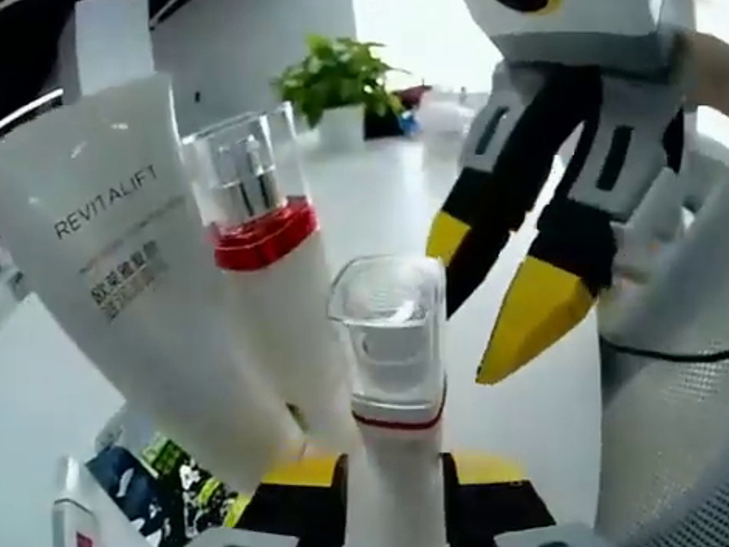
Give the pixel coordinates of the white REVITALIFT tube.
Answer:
(127, 281)

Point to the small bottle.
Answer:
(390, 381)

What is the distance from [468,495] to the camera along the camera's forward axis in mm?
69

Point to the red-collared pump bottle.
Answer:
(260,265)

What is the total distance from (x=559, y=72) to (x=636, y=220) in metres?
0.07

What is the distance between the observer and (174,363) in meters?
0.07

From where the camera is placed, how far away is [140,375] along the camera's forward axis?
0.07 m

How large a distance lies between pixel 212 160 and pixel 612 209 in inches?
4.72

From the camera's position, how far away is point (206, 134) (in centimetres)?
8.7

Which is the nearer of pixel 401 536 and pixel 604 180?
pixel 604 180

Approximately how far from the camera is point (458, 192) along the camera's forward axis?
0.12 metres

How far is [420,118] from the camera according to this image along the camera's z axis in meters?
0.67

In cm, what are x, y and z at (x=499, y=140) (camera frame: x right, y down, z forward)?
(5.2, -5.4, 11.5)

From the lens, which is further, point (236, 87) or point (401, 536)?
point (236, 87)

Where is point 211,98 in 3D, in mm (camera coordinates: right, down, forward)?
(-1355, -1580, 2381)

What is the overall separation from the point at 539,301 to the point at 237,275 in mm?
94

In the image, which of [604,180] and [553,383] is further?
[553,383]

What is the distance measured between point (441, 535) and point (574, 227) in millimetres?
142

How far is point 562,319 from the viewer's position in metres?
0.08

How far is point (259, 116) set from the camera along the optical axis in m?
0.09
